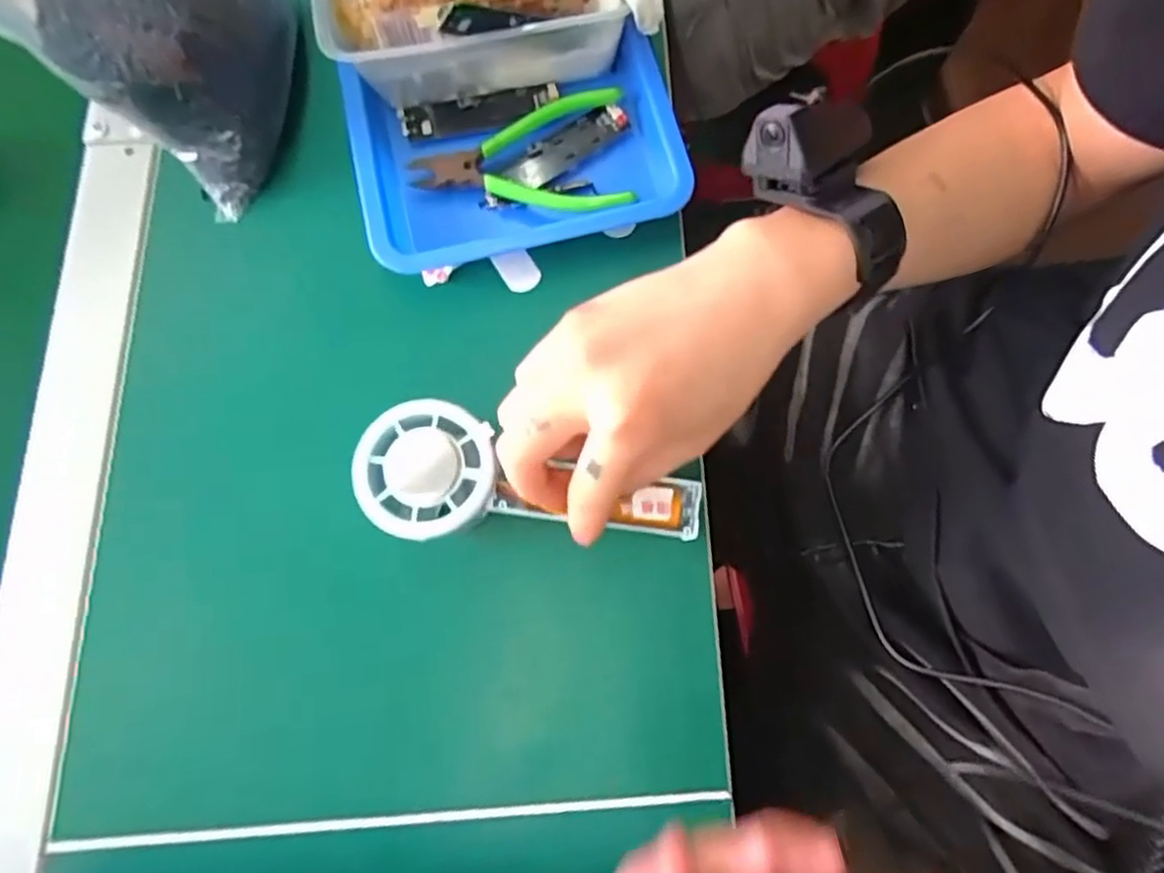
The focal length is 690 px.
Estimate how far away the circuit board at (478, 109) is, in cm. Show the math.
Opposite edges: (400, 124), (557, 97)
True span across the line of sight ≈ 9.3 cm
Apparent span = √((557 - 400)² + (124 - 97)²) = 159 px
Depth = focal length · true span / apparent span = 690 · 9.3 / 159 = 40.4 cm
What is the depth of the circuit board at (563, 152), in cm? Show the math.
Opposite edges: (516, 182), (623, 108)
True span across the line of sight ≈ 7.4 cm
Apparent span = √((623 - 516)² + (182 - 108)²) = 130 px
Depth = focal length · true span / apparent span = 690 · 7.4 / 130 = 39.3 cm
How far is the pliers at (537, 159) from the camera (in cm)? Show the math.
Opposite edges: (410, 164), (626, 128)
True span across the line of sight ≈ 12.1 cm
Apparent span = √((626 - 410)² + (164 - 128)²) = 219 px
Depth = focal length · true span / apparent span = 690 · 12.1 / 219 = 38.1 cm
